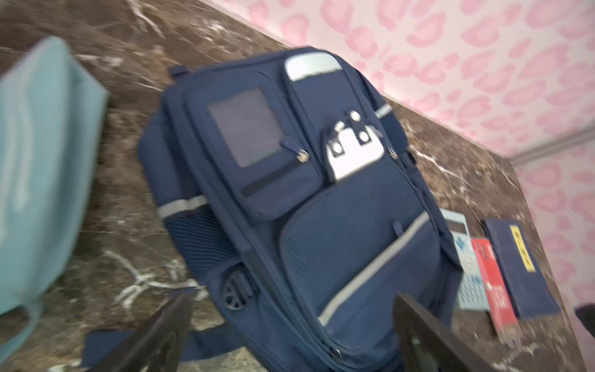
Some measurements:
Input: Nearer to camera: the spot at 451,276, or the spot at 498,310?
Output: The spot at 451,276.
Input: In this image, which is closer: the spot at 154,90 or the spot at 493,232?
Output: The spot at 154,90.
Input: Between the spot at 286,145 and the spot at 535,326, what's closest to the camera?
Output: The spot at 286,145.
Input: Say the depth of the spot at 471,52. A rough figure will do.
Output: Around 43 centimetres.
